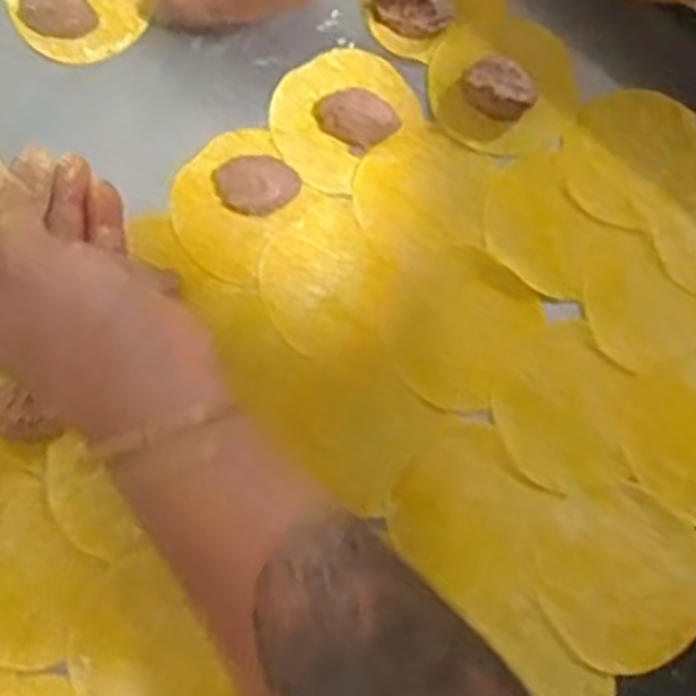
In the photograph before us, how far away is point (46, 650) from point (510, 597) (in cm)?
22.0

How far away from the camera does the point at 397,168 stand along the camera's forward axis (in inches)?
21.22

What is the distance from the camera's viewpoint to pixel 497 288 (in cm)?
53.3

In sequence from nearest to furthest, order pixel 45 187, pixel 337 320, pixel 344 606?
1. pixel 344 606
2. pixel 45 187
3. pixel 337 320

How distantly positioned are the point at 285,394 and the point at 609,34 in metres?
0.281

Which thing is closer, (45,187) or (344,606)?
(344,606)

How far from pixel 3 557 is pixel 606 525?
0.959 ft

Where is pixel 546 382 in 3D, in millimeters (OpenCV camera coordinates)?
(99, 14, 527)

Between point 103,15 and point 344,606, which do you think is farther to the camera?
point 103,15

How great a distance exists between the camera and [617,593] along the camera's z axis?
1.686 ft

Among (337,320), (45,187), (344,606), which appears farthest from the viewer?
(337,320)

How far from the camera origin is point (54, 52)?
21.01 inches

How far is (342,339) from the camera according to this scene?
51.9 cm

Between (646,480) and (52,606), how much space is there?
0.294 metres

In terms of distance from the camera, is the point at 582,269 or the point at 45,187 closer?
the point at 45,187

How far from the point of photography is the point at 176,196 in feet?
1.718

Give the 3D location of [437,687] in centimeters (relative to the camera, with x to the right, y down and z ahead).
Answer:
(2.6, 10.4, 33.6)

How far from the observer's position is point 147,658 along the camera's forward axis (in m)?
0.481

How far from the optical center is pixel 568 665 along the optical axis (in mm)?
504

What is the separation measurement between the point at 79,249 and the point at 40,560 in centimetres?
18.5

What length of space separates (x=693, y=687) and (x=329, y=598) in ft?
0.795

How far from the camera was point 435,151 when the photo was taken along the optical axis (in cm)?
54.4

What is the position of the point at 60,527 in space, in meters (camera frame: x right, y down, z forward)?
(-0.140, 0.085, 0.487)
